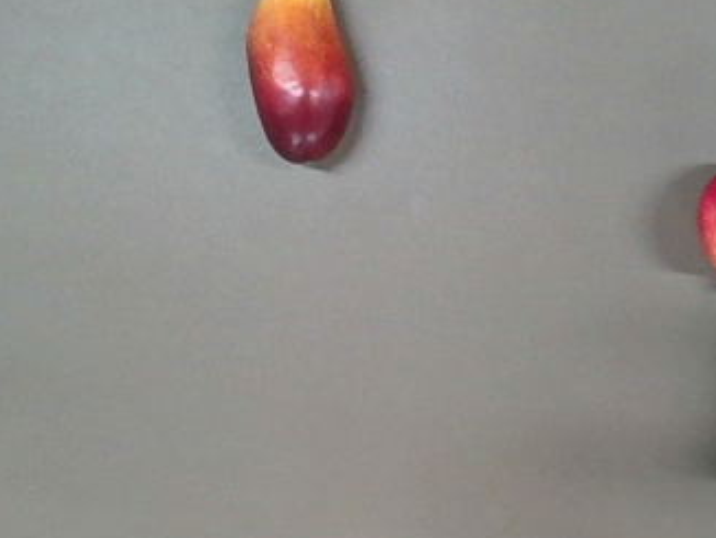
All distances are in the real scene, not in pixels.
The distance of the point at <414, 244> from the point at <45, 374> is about 12 inches.
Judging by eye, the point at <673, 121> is 23 inches from the camera.
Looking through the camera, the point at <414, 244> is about 24 inches away.
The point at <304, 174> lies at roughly 25 inches from the camera.
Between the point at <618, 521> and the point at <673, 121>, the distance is 12 inches.
